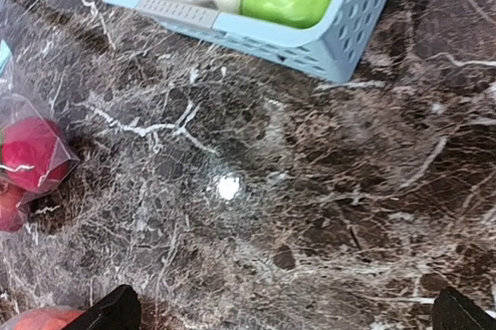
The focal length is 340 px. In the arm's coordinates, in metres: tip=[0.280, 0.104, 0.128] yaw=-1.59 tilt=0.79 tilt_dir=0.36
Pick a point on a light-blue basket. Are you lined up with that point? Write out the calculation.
Light-blue basket: at (327, 50)
Where the gripper would land if lowered vertically: (355, 268)
Error right in the image ≈ 0.002 m
Error up in the image ≈ 0.114 m
Image right, in the arm's axes = (cos(yaw), sin(yaw)) = (cos(-1.59), sin(-1.59)) = (-0.019, -1.000)
Image up, in the arm's axes = (-sin(yaw), cos(yaw)) = (1.000, -0.019)
Move = error right × image right + error up × image up = 0.002 × (-0.019, -1.000) + 0.114 × (1.000, -0.019) = (0.114, -0.004) m
Target = tip + move = (0.280, 0.104) + (0.114, -0.004) = (0.394, 0.100) m
Distance to move = √(0.114² + (-0.004)²) = 0.114 m
Lined up (within 0.02 m)? 0.114 ≥ 0.02, so no
